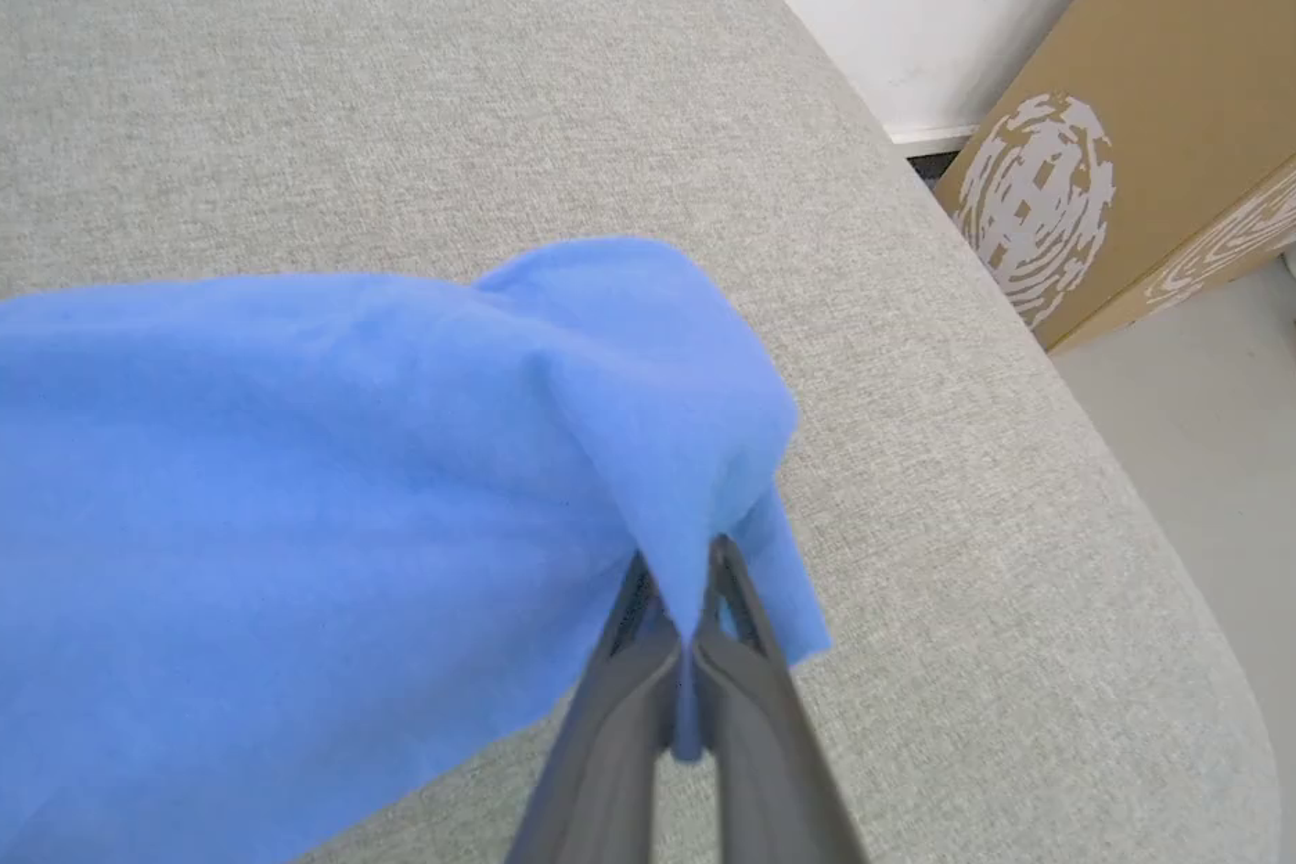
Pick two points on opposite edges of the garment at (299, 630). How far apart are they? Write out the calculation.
Physical size ≈ 12.2 cm
Edge pixels: (266, 278), (320, 841)
Size in the image = √((320 - 266)² + (841 - 278)²) = 566 px
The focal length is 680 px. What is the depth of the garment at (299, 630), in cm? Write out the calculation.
Depth = focal length × physical size / size in the image = 680 × 12.2 / 566 = 14.7 cm
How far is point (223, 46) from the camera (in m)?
0.205
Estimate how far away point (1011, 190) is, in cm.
74.7
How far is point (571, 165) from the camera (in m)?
0.226
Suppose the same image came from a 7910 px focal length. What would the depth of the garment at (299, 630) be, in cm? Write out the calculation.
Depth = focal length × physical size / size in the image = 7910 × 12.2 / 566 = 170.5 cm
